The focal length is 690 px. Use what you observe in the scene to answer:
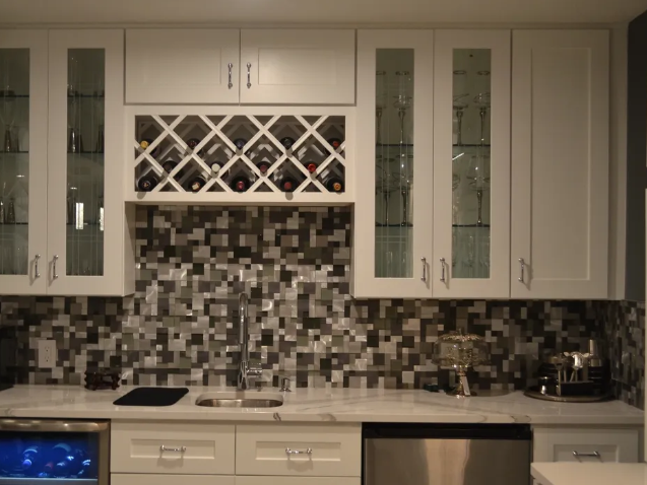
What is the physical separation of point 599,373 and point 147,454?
1.85 m

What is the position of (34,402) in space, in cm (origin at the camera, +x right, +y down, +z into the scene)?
(-113, 62, 261)

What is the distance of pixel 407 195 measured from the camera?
282 cm

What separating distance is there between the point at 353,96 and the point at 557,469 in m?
1.62

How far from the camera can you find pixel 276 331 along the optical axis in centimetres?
307

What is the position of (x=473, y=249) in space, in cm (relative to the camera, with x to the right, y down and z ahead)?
(60, 3, 282)

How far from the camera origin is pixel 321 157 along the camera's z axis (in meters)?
2.97

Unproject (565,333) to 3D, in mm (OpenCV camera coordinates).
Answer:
(1066, 403, 3084)

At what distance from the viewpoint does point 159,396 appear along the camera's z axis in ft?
9.09

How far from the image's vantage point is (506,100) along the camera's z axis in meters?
2.83

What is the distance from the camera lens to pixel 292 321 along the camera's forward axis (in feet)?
10.1

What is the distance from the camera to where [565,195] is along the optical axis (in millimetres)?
2829

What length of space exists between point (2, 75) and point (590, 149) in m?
2.41

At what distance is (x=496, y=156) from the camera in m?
2.82

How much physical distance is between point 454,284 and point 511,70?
0.89 meters

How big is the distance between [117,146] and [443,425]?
1686 millimetres

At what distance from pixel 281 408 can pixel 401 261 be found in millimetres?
762

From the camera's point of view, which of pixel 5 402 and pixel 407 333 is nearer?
pixel 5 402

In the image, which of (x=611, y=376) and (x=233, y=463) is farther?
(x=611, y=376)

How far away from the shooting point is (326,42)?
111 inches
